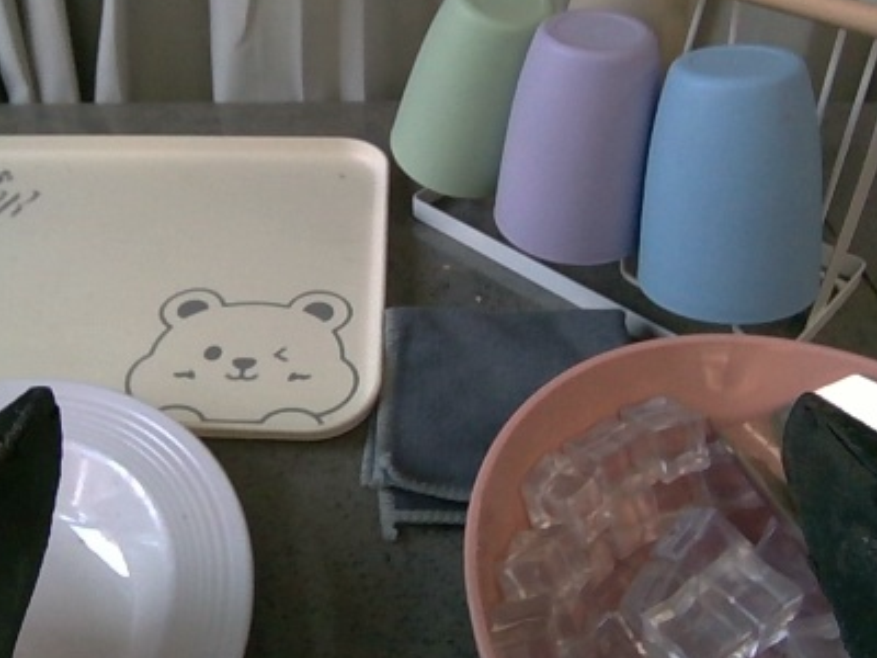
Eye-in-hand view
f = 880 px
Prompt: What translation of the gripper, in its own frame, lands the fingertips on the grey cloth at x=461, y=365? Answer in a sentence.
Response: It's 2 inches right, 8 inches down and 10 inches forward in the gripper's frame.

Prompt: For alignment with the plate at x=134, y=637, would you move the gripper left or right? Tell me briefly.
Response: Left, that's it.

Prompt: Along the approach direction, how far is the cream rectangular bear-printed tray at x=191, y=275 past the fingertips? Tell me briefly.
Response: Looks like 14 inches.

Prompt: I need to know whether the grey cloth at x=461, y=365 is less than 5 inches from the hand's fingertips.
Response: no

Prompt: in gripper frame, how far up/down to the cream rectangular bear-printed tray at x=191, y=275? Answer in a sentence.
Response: You'd move 8 inches down.

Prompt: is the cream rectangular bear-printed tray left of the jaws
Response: yes

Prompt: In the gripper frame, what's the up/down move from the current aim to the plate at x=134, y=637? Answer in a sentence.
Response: Move 9 inches down.

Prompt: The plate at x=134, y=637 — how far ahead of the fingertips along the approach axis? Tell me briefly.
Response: Close to 5 inches.

